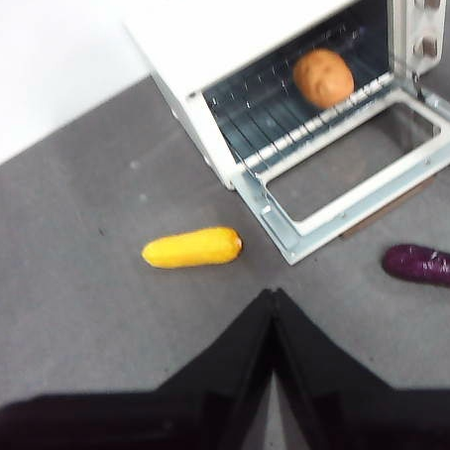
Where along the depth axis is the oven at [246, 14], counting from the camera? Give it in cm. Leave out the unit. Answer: 50.5
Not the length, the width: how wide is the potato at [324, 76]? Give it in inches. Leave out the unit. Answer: 2.6
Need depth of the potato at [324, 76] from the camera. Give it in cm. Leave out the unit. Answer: 57.5
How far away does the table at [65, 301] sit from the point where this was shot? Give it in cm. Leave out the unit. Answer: 60.6
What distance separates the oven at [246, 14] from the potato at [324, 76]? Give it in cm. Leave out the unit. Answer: 12.8
